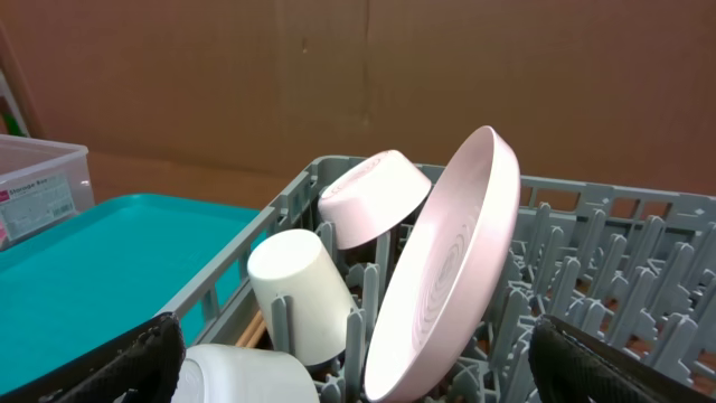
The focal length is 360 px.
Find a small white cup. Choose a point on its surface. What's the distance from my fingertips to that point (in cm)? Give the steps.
Where the fingertips would meet: pixel (354, 333), depth ≈ 9.5 cm
Small white cup: pixel (292, 268), depth ≈ 25.0 cm
Forward = object depth − fingertip depth = 25.0 − 9.5 = 15.5 cm
Right of the fingertips ≈ -4.3 cm
Down from the fingertips ≈ 1.2 cm
Straight-line distance = √(forward² + right² + down²) = √(15.5² + (-4.3)² + 1.2²) = 16.1 cm
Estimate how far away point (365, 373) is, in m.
0.254
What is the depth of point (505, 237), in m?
0.155
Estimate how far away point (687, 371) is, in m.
0.250
